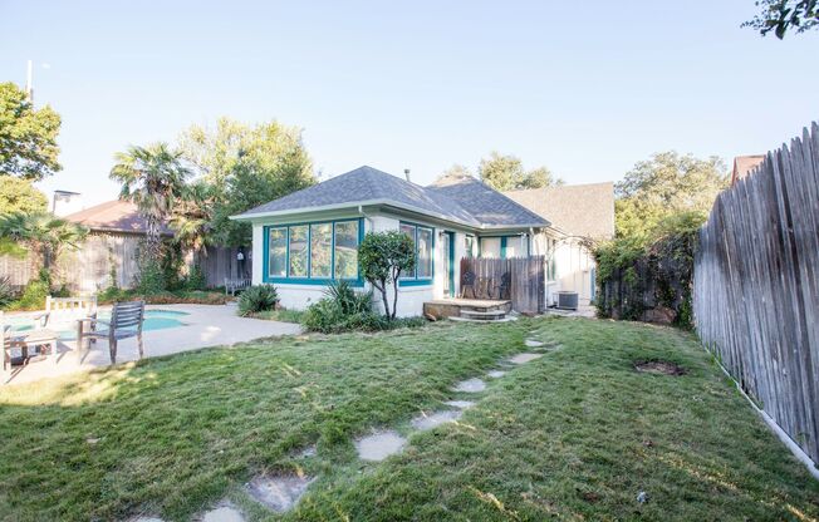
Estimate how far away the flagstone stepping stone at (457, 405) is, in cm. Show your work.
Opposite edges: (444, 404), (474, 404)
True size ≈ 30.5 cm
Size in pixels = 474 - 444 = 30 px
Focal length ≈ 400 px
Distance = focal length · true size / size in pixels = 400 · 30.5 / 30 = 406.7 cm
